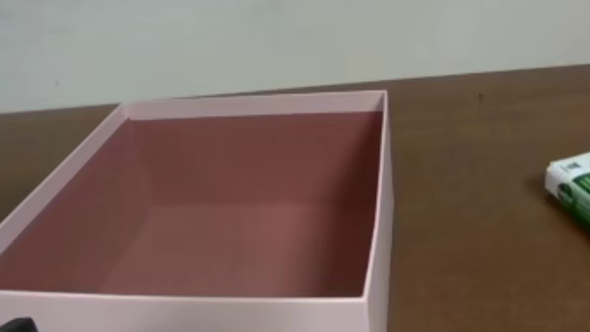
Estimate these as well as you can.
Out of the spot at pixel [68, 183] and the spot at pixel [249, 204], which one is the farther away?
the spot at pixel [249, 204]

